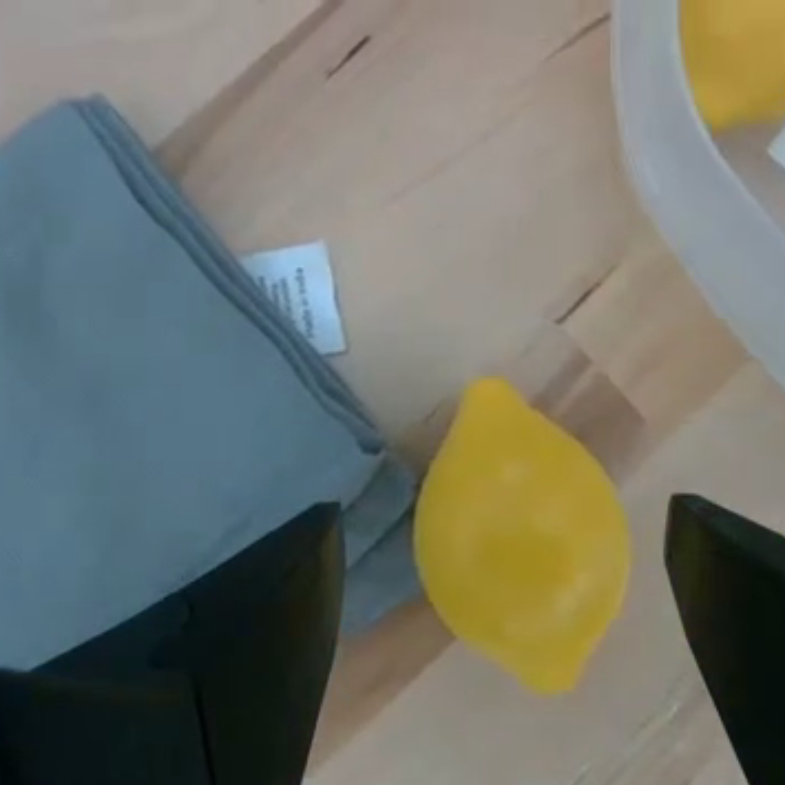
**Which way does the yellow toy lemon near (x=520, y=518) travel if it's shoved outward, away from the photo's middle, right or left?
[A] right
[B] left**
[A]

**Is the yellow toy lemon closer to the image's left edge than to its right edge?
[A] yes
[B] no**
[B]

